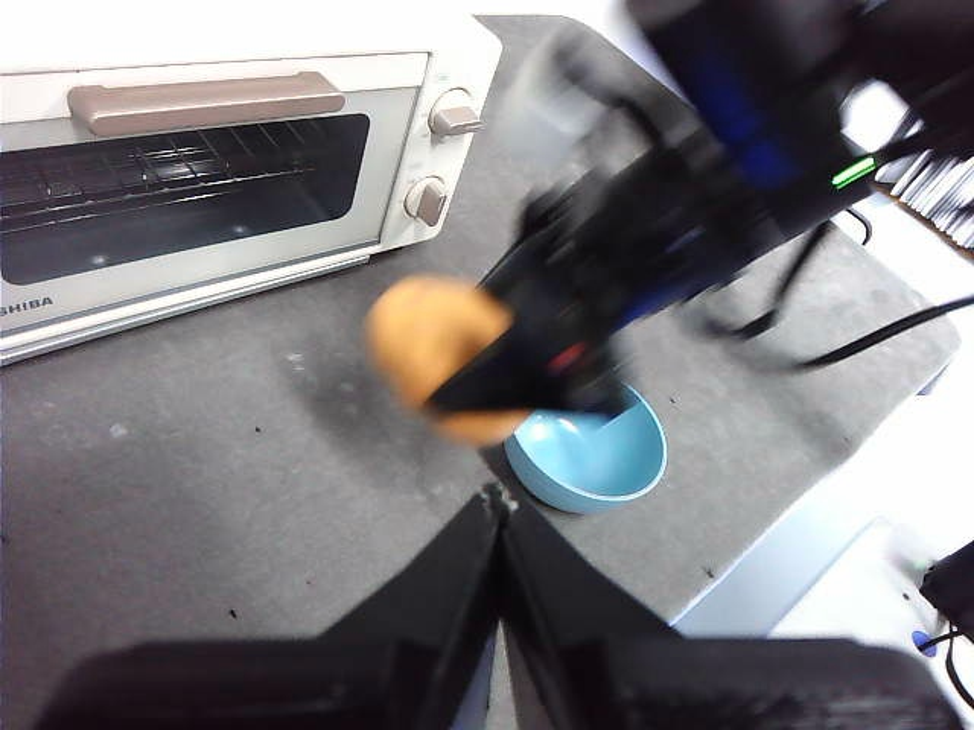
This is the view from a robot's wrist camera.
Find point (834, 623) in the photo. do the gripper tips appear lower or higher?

Higher

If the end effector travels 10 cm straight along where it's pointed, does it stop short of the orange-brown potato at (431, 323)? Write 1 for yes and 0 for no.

1

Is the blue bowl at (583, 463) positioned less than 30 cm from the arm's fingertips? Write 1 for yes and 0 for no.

0

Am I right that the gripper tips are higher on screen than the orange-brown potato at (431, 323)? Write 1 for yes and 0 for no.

0

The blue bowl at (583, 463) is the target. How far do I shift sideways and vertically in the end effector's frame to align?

Right by 6.3 cm / down by 18.0 cm

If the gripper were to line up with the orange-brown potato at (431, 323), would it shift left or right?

Left

